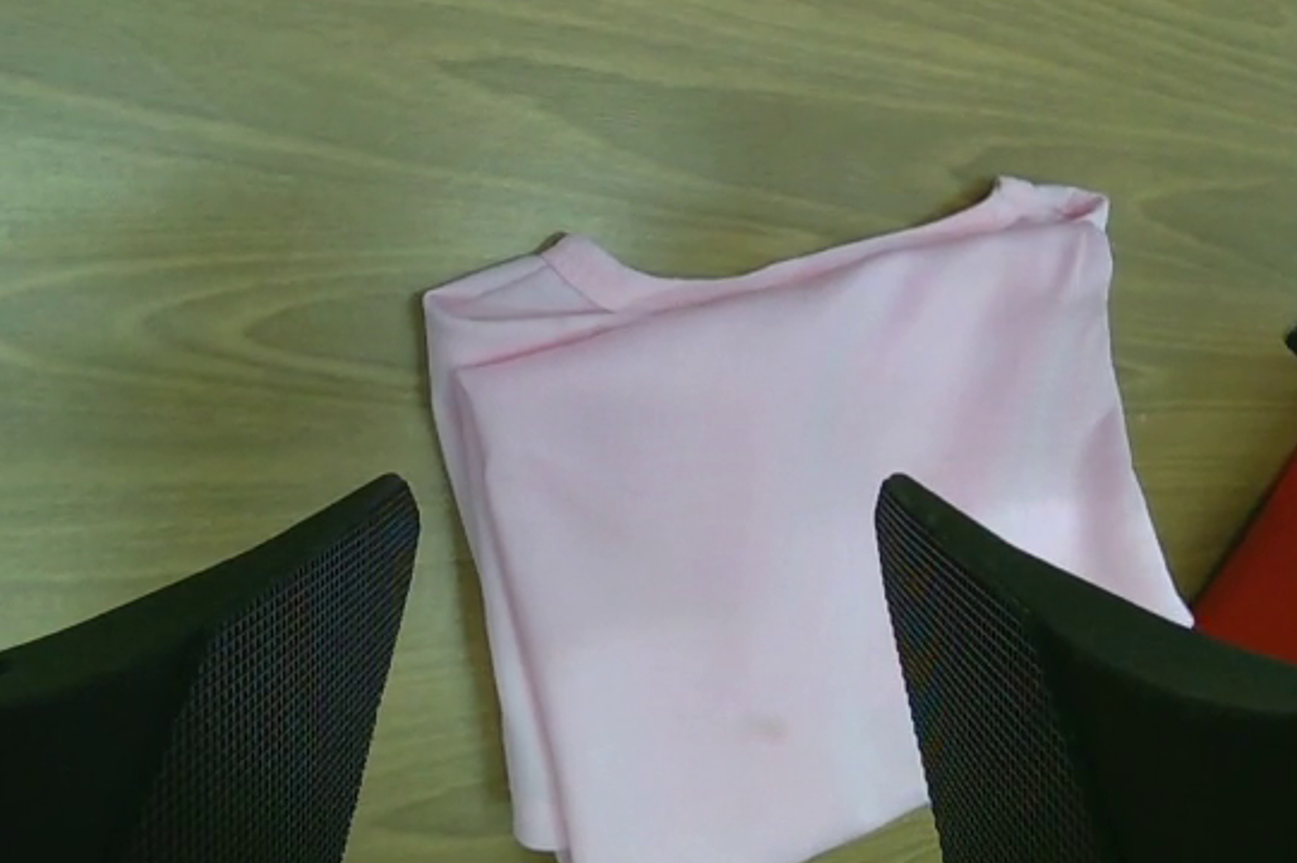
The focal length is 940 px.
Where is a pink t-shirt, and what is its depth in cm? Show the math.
Pixel: (794, 583)
Opposite edges: (762, 269), (873, 829)
Apparent size = √((873 − 762)² + (829 − 269)²) = 571 px
Real size ≈ 19.7 cm
Depth = focal length × real size ÷ apparent size = 940 × 19.7 ÷ 571 = 32.4 cm
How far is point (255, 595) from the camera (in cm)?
9.6
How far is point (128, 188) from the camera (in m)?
0.227
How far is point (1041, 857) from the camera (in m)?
0.084
